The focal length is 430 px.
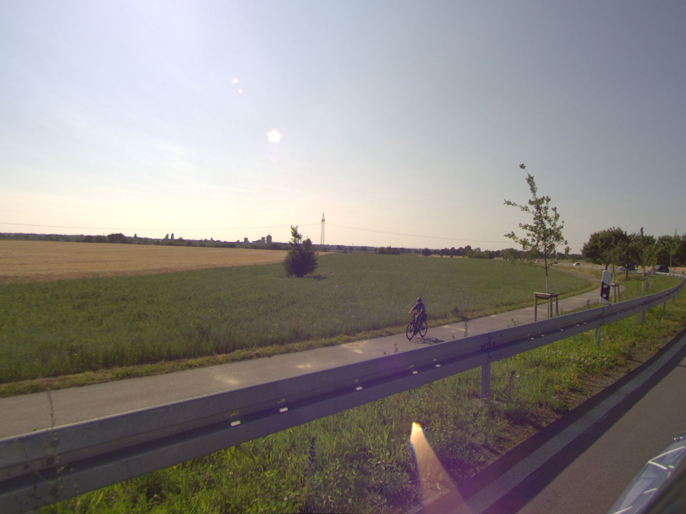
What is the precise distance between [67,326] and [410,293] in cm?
2866

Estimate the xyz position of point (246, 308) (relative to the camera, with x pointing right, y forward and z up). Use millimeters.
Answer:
(-5079, 22120, -2619)

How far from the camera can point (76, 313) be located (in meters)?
18.2

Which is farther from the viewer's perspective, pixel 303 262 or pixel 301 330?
pixel 303 262

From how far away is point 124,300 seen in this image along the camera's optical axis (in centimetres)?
2291

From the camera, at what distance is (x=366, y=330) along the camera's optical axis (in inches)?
769

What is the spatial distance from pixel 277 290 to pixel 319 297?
4.13 m

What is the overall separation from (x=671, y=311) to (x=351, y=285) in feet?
101

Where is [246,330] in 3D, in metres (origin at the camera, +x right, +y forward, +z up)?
(-3.63, 15.81, -2.65)

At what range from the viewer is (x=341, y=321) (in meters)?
19.5

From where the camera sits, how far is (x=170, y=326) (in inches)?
575

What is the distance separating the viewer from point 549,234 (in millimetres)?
15061

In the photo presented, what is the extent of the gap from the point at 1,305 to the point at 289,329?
13.9 meters

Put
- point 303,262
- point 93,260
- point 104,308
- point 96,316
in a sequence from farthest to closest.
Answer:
1. point 93,260
2. point 303,262
3. point 104,308
4. point 96,316

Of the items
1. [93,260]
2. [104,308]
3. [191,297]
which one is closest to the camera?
[104,308]

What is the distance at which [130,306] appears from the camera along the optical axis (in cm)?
2027

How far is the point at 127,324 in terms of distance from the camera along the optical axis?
1603 cm

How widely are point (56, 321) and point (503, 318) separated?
23.3 meters

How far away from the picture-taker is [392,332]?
63.8 ft

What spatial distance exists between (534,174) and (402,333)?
8596mm

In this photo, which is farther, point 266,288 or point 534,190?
point 266,288

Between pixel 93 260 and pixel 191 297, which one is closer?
pixel 191 297

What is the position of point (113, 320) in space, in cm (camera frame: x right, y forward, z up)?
(-846, 1525, -226)
